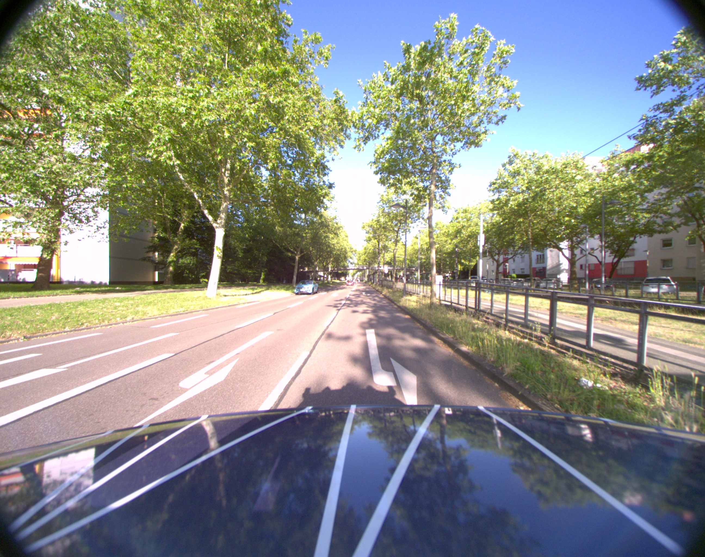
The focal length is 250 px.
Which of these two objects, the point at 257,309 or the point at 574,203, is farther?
the point at 574,203

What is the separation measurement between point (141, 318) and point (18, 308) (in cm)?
444

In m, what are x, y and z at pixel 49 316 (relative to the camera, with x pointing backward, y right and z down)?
(-8.81, -10.82, 1.26)

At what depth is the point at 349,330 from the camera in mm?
7940

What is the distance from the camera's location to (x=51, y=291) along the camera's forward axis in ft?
51.9

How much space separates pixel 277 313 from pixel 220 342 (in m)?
5.67

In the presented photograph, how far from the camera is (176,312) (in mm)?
11862

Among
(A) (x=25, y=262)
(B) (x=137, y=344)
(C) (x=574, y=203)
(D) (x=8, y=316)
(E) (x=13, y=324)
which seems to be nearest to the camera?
(B) (x=137, y=344)

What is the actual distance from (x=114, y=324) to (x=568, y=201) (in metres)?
28.8

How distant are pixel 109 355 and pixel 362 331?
20.8 ft

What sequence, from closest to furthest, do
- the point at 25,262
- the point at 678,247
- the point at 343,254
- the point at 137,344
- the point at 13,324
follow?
1. the point at 137,344
2. the point at 13,324
3. the point at 25,262
4. the point at 678,247
5. the point at 343,254

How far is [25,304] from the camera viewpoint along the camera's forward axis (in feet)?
35.3

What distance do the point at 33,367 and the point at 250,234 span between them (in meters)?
40.1

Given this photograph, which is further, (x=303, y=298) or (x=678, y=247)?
(x=678, y=247)

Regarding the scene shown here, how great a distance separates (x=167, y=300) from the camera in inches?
548

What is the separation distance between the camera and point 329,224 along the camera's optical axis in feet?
108

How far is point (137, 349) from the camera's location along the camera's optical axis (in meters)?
6.40

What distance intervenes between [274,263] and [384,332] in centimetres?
4688

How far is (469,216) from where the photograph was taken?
110 ft

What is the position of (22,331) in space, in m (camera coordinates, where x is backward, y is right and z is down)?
(-7.23, -9.67, 1.47)

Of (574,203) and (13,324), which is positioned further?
(574,203)

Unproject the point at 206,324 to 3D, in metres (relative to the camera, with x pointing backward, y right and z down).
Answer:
(-9.82, -5.86, 1.69)

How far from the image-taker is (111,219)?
23671 millimetres
